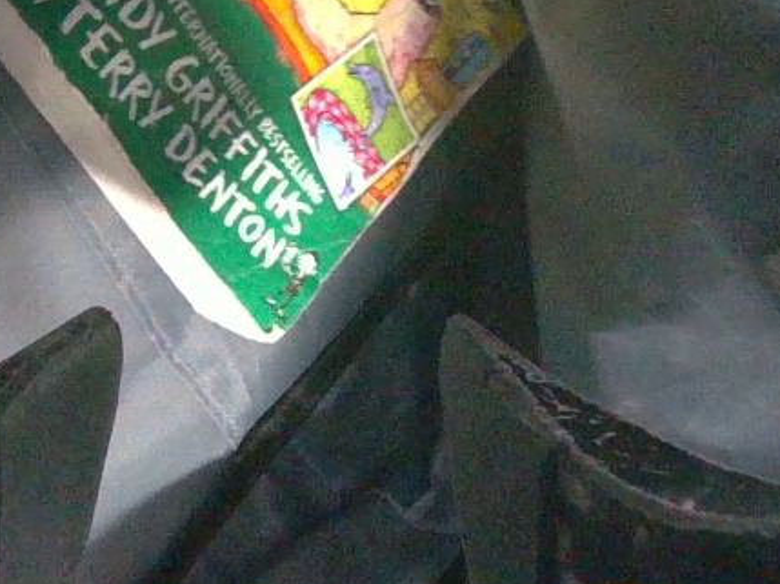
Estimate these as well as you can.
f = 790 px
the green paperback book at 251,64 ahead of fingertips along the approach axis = 3.1 in.
